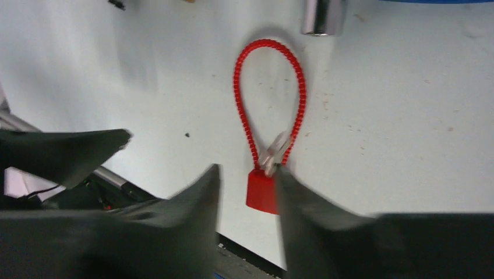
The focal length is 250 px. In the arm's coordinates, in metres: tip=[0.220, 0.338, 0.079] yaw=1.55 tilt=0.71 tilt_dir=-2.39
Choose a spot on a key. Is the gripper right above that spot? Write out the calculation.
Key: pixel (277, 148)
Going straight down, the gripper lands at: (288, 135)
Offset right in the image ≈ -0.010 m
Offset up in the image ≈ -0.014 m
Image right, in the arm's axes = (cos(yaw), sin(yaw)) = (cos(1.55), sin(1.55)) = (0.021, 1.000)
Image up, in the arm's axes = (-sin(yaw), cos(yaw)) = (-1.000, 0.021)
Move = offset right × image right + offset up × image up = -0.010 × (0.021, 1.000) + (-0.014) × (-1.000, 0.021) = (0.014, -0.010) m
Goal = tip + move = (0.220, 0.338) + (0.014, -0.010) = (0.234, 0.328) m
Distance to move = √(0.014² + (-0.010)²) = 0.017 m
Lined up (within 0.02 m)? 0.017 < 0.02, so yes
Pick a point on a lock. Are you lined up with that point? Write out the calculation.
Lock: pixel (262, 192)
Going straight down, the gripper lands at: (288, 135)
Offset right in the image ≈ -0.013 m
Offset up in the image ≈ -0.047 m
Image right, in the arm's axes = (cos(yaw), sin(yaw)) = (cos(1.55), sin(1.55)) = (0.021, 1.000)
Image up, in the arm's axes = (-sin(yaw), cos(yaw)) = (-1.000, 0.021)
Move = offset right × image right + offset up × image up = -0.013 × (0.021, 1.000) + (-0.047) × (-1.000, 0.021) = (0.047, -0.014) m
Goal = tip + move = (0.220, 0.338) + (0.047, -0.014) = (0.267, 0.324) m
Distance to move = √(0.047² + (-0.014)²) = 0.049 m
Lined up (within 0.02 m)? 0.049 ≥ 0.02, so no
